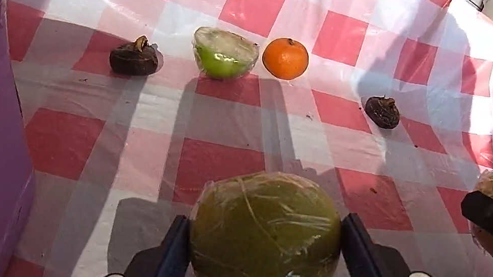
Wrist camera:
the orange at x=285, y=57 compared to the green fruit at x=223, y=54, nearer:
green fruit
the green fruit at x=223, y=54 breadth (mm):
53
